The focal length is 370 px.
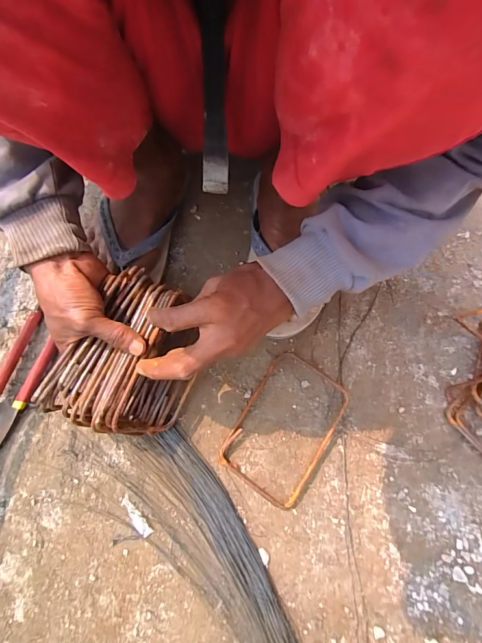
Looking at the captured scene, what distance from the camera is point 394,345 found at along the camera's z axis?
0.470 meters

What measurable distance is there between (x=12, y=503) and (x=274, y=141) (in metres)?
0.468

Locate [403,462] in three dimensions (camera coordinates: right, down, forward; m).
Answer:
(0.178, 0.155, 0.430)

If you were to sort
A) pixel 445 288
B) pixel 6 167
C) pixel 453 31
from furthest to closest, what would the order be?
1. pixel 445 288
2. pixel 6 167
3. pixel 453 31

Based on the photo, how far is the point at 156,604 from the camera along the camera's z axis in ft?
1.253

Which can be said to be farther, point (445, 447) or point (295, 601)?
point (445, 447)

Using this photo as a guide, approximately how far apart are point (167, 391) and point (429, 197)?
32.2 centimetres

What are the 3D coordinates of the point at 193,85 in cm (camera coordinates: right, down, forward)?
(-4.2, -20.9, 31.1)

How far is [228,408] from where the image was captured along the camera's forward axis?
1.432 feet

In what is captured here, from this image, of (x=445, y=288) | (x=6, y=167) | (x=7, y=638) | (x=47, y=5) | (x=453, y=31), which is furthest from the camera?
(x=445, y=288)

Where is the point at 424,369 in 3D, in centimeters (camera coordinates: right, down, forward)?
(22.1, 5.6, 46.4)

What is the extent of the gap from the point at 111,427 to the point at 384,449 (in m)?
0.300

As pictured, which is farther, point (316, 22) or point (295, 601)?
point (295, 601)

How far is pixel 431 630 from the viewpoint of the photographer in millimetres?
385

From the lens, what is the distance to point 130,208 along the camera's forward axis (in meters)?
0.451

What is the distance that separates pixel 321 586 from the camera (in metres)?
0.390

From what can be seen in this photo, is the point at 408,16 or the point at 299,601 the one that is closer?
the point at 408,16

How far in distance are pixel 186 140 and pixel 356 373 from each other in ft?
1.106

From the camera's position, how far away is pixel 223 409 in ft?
1.430

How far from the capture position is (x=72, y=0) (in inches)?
5.92

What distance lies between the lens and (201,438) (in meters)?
0.428

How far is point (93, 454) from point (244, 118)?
0.392 meters

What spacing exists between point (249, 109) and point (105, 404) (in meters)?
0.298
